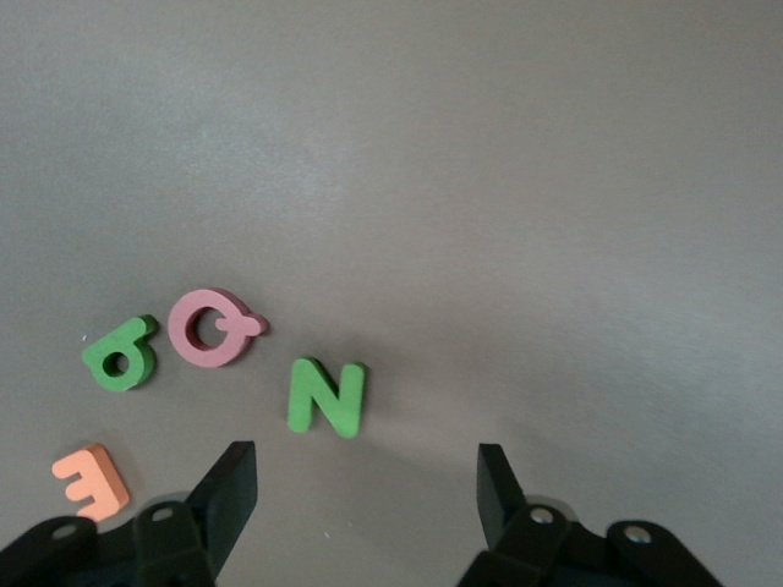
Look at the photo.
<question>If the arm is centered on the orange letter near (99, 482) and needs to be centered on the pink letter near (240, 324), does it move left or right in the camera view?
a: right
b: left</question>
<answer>a: right</answer>
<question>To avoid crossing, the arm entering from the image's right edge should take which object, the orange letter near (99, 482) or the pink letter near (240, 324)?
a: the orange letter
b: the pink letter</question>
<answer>b: the pink letter</answer>
